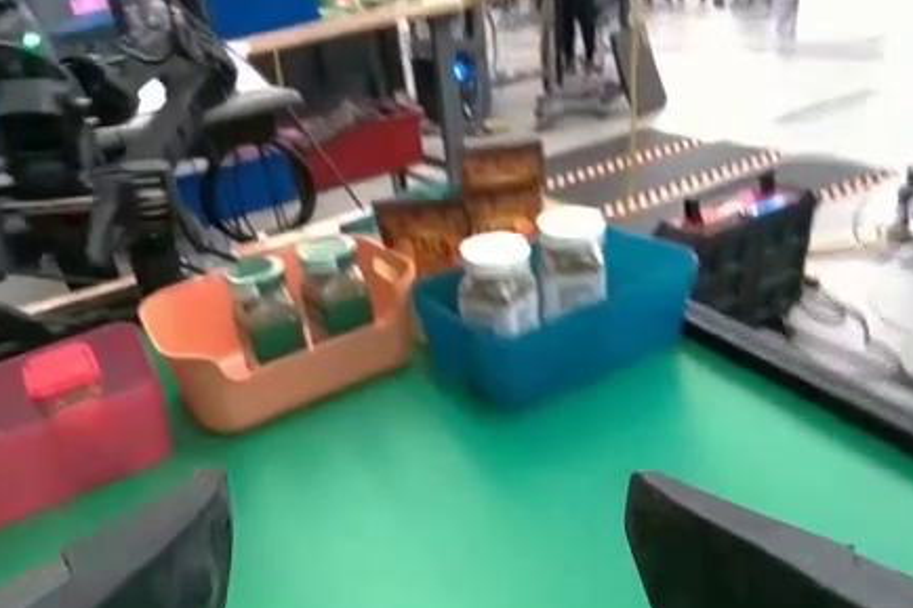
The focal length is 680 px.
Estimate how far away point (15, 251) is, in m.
0.521
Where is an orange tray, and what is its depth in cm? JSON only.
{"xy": [238, 396], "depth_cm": 48.9}
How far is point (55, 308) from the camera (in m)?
0.786
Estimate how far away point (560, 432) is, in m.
0.455
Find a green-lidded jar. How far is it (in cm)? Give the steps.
Location: (266, 306)
Edge pixels: (248, 258), (280, 355)
Apparent size = sqrt((280 - 248)**2 + (355 - 258)**2) = 102 px
Actual size ~ 7.5 cm
Distance = focal length * actual size / apparent size = 680 * 7.5 / 102 = 50.0 cm
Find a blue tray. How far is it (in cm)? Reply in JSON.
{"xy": [518, 369], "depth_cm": 45.5}
